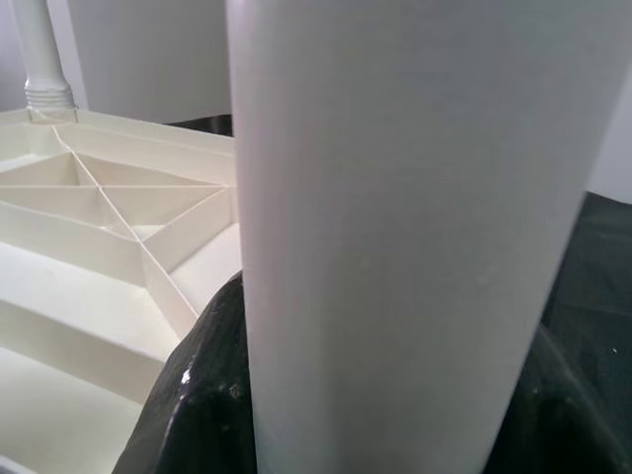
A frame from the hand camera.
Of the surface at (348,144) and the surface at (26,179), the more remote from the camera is the surface at (26,179).
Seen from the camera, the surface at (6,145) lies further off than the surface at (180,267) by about 0.11 metres.
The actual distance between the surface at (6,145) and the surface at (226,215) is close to 0.25 metres.
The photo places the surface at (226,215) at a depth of 0.33 metres.
